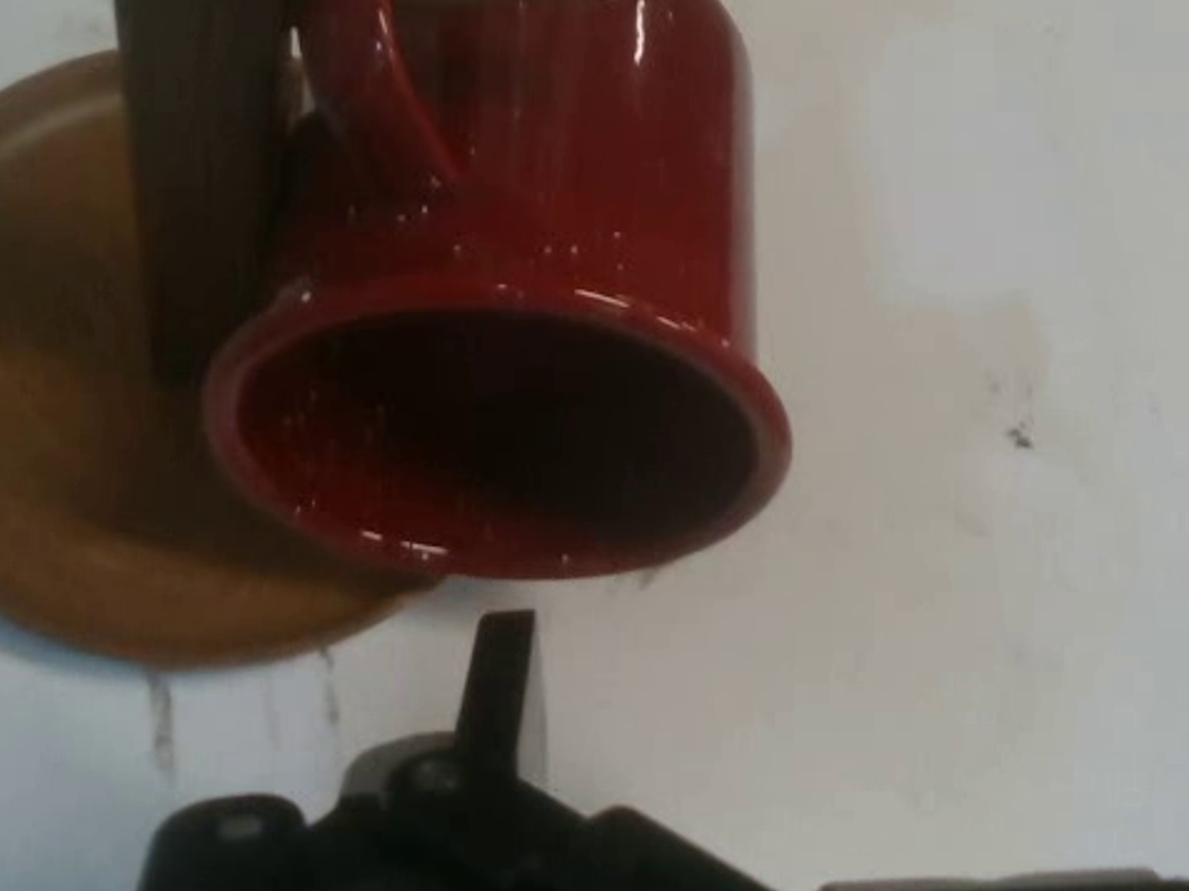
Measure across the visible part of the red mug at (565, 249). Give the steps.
True size: about 7.7 cm
Opposite edges: (290, 189), (751, 290)
Size in the image = sqrt((751 - 290)^2 + (290 - 189)^2) = 472 px
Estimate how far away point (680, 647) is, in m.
0.328
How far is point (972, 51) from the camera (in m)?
0.417
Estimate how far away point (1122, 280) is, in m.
0.396
